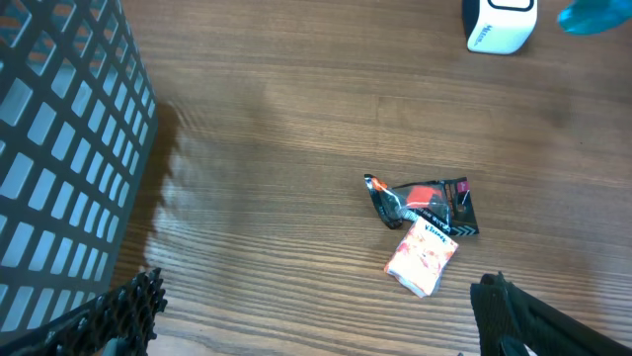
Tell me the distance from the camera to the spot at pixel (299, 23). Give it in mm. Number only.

511

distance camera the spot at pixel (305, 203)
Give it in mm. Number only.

395

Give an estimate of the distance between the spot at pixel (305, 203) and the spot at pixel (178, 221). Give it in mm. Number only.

151

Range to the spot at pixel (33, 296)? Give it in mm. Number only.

213

